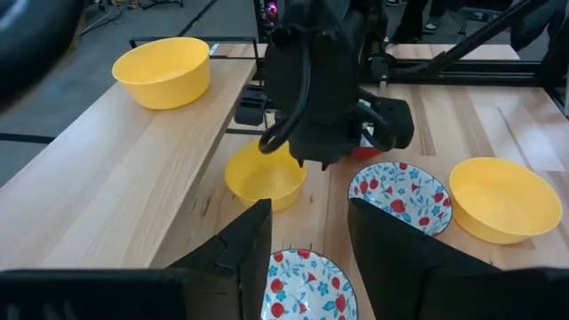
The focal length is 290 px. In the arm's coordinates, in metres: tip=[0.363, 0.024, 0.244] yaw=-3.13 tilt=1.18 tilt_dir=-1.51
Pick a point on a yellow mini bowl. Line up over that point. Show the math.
Yellow mini bowl: pixel (263, 176)
Going straight down, the gripper lands at: (324, 315)
Error right in the image ≈ -0.077 m
Error up in the image ≈ 0.257 m
Image right, in the arm's axes = (cos(yaw), sin(yaw)) = (cos(-3.13), sin(-3.13)) = (-1.000, -0.012)
Image up, in the arm's axes = (-sin(yaw), cos(yaw)) = (0.012, -1.000)
Move = error right * image right + error up * image up = -0.077 * (-1.000, -0.012) + 0.257 * (0.012, -1.000) = (0.080, -0.256) m
Target = tip + move = (0.363, 0.024) + (0.080, -0.256) = (0.443, -0.232) m
Distance to move = sqrt(0.080^2 + (-0.256)^2) = 0.268 m
Lined up to begin with (within 0.02 m)? 0.268 >= 0.02, so no
